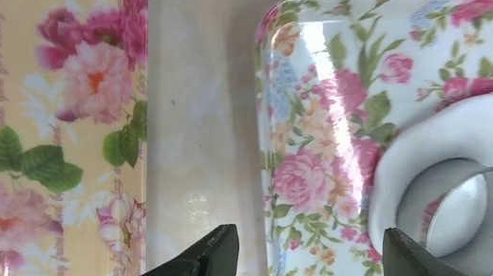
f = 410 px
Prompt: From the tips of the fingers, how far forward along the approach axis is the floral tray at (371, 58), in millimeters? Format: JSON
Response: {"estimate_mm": 103}

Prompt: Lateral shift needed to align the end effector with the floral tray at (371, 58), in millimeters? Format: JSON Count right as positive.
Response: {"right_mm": 33}

